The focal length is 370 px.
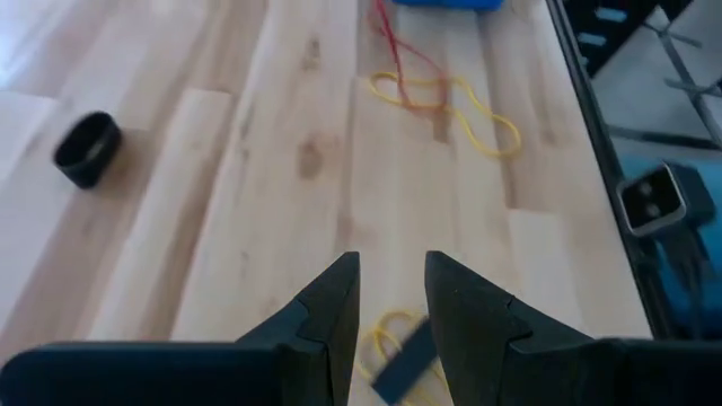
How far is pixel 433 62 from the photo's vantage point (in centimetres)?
35.4

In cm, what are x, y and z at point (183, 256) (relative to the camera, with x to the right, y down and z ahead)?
(-11.4, 3.2, 23.1)

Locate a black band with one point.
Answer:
(402, 363)

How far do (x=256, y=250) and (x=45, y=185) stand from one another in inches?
5.78

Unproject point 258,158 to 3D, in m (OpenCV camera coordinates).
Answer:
(-0.078, -0.036, 0.274)

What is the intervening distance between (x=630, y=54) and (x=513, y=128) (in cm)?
204.1

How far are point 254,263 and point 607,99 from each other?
1898mm

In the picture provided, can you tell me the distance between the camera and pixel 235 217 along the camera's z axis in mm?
249

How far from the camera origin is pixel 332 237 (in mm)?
253

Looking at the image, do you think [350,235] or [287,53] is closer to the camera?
[350,235]

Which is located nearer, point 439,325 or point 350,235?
point 439,325

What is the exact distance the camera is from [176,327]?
0.211m

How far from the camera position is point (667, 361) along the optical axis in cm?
3.5

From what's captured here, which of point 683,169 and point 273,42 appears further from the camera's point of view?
point 273,42

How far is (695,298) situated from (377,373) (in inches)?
8.73

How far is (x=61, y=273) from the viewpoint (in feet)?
0.707

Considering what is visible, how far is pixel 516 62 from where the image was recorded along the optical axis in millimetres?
374

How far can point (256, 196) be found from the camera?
0.850 ft
